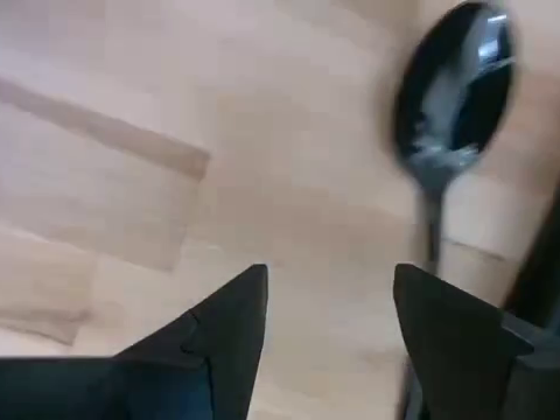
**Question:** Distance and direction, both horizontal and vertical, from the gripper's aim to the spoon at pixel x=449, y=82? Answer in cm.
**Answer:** Shift 3.9 centimetres right and 5.2 centimetres up.

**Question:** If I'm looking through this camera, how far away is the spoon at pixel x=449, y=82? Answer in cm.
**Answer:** 11.8 centimetres.

